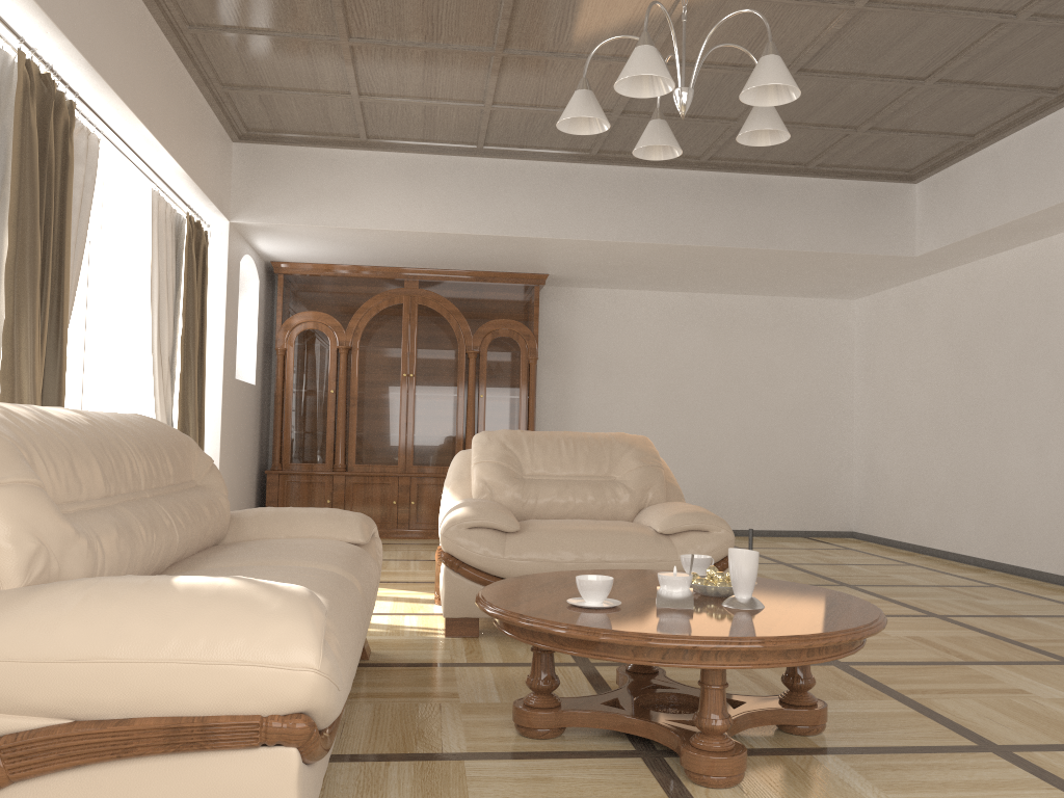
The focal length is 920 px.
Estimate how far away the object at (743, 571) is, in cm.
257.6
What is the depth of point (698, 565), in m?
3.038
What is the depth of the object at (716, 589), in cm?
276.2
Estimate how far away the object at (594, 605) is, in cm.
252.0
